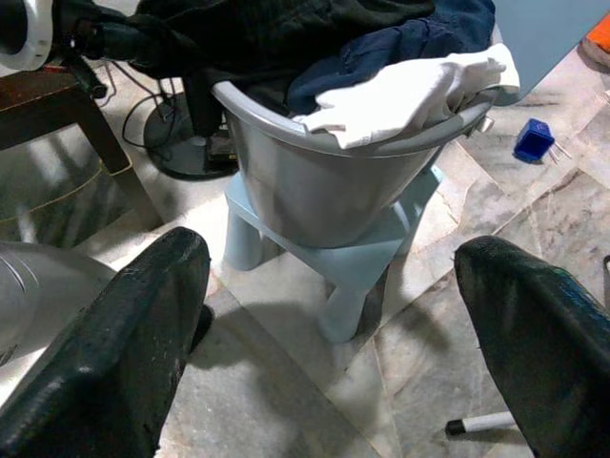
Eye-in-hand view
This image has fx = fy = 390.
Now determine: pixel (x=248, y=388) or the grey basket at (x=315, y=180), which is farther from the camera? Use a full sentence.
Looking at pixel (x=248, y=388) and the grey basket at (x=315, y=180), the one further back is pixel (x=248, y=388).
Is pixel (x=378, y=136) less than 24 cm out from the lens? (Y/N)
N
What is the distance between the camera and pixel (x=467, y=183)? Use a full sentence.
The distance between the camera and pixel (x=467, y=183) comes out to 101.2 cm.
Distance of pixel (x=561, y=389) from the lens? Use a full sentence.
The z-distance from the camera to pixel (x=561, y=389) is 6.4 cm.
What's the distance to pixel (x=154, y=144) from the camera position? Use a full sentence.
The camera sees pixel (x=154, y=144) at a depth of 98.9 cm.
